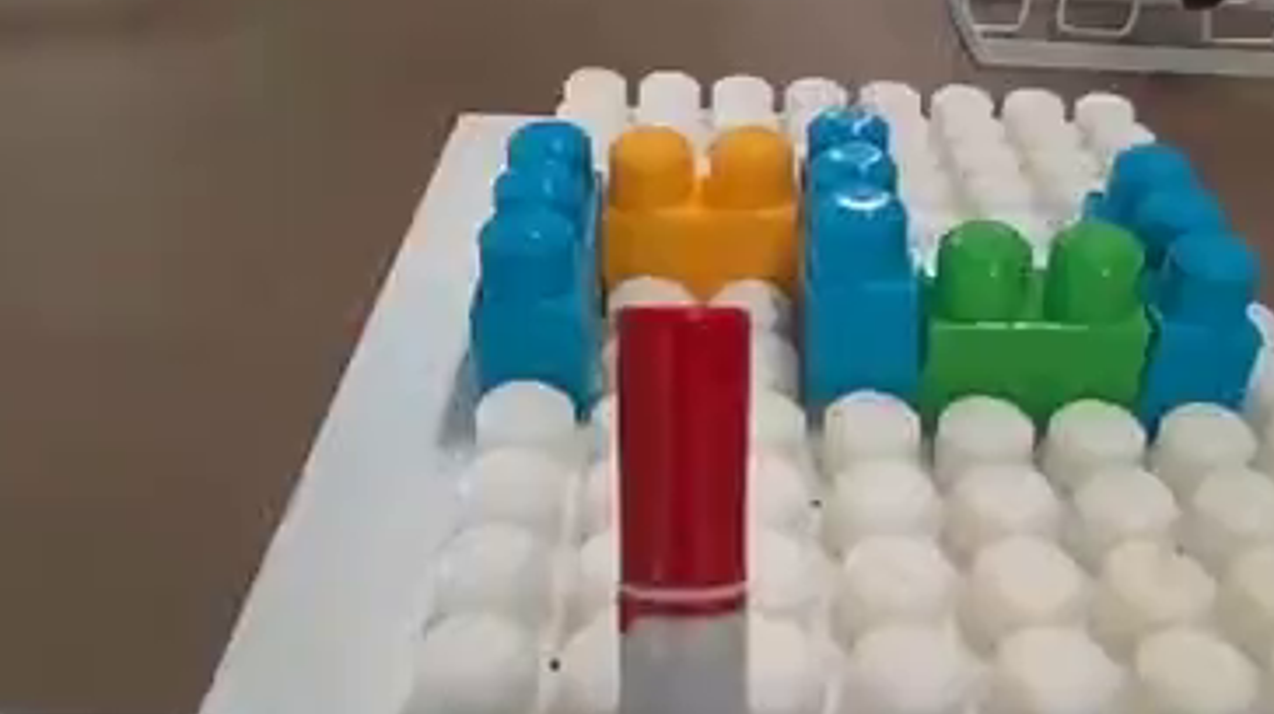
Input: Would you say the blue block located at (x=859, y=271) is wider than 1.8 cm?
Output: Yes
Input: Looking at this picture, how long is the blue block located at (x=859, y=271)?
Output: 5.5 cm
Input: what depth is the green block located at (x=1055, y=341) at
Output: 37.7 cm
